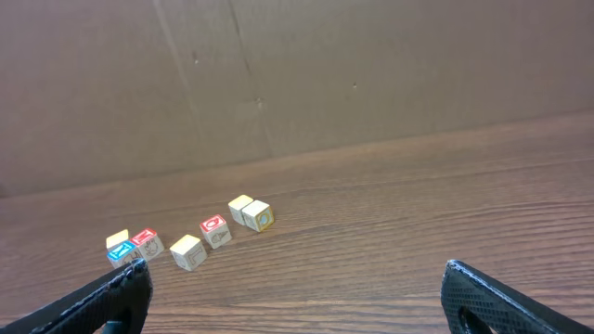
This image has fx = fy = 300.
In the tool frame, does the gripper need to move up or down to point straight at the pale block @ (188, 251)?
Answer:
Down.
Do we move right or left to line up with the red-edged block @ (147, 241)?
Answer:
Left.
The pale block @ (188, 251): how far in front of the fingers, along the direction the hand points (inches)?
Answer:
9 inches.
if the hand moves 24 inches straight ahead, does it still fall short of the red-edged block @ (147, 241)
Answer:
No.
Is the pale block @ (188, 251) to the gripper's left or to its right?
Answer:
Left.
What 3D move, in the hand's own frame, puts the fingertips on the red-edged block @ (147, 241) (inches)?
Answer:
8 inches left, 8 inches down, 10 inches forward.
